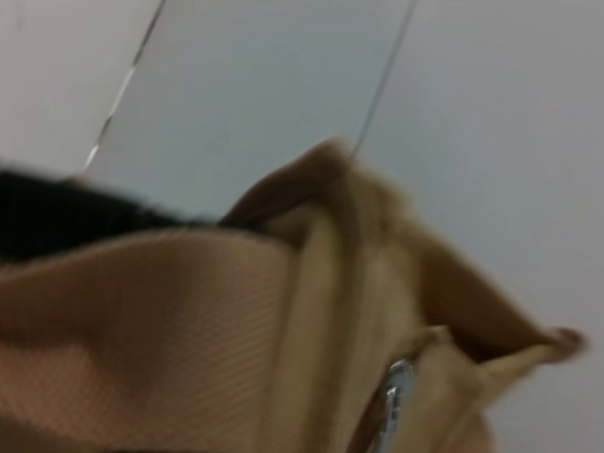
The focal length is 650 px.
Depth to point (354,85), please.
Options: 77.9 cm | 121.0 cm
77.9 cm

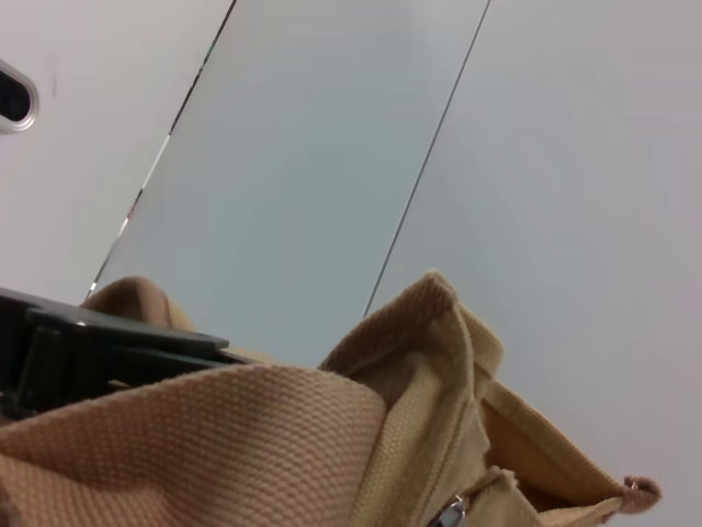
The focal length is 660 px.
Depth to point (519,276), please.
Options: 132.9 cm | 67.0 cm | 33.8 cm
67.0 cm

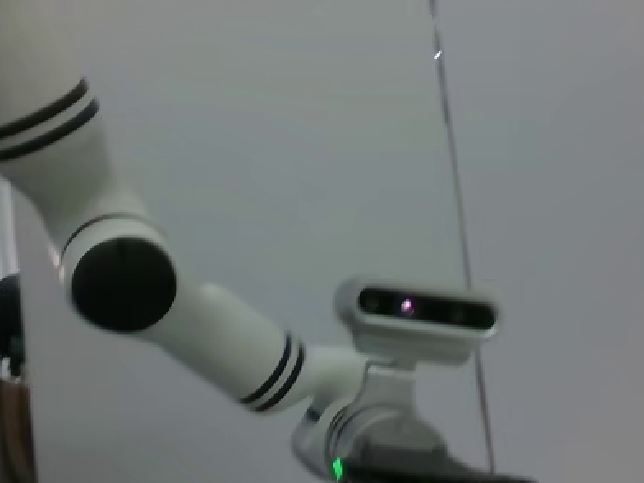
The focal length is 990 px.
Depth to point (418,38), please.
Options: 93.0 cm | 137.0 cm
93.0 cm

